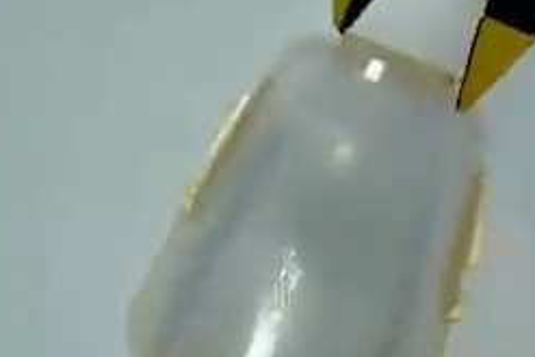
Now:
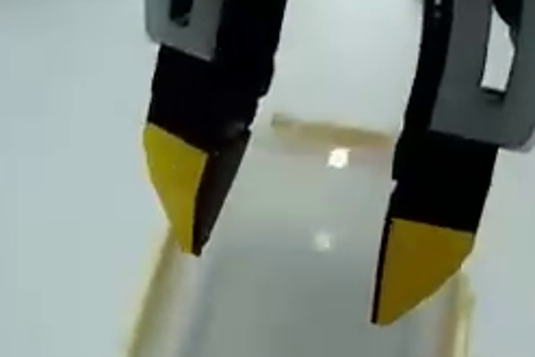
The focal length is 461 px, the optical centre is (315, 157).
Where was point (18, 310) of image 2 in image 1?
[57, 165]
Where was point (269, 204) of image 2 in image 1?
[312, 116]
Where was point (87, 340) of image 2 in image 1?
[121, 201]
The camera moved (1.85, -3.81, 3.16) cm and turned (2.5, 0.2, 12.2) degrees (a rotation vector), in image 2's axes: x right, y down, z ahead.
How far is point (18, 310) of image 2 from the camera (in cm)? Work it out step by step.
In image 1: (57, 165)
Lens distortion: too large to triangulate
Depth ≈ 20.7 cm
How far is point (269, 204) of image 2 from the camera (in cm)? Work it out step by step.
In image 1: (312, 116)
Lens distortion: small
Corrected for the turn = (312, 116) rotated by (-2.5, -0.2, -12.2) degrees = (304, 138)
Disparity in y = 138 − 204 = -66 px
Pixels from centre = 138 − 157 = -19 px
Depth = (focal length × move down − pixels from centre × move ahead) / disparity = (461 × (-3.81) − (-19) × 3.16) / (-66) = (-1756.41 − (-60.04)) / (-66) = -1696.37 / (-66) = 25.7 cm
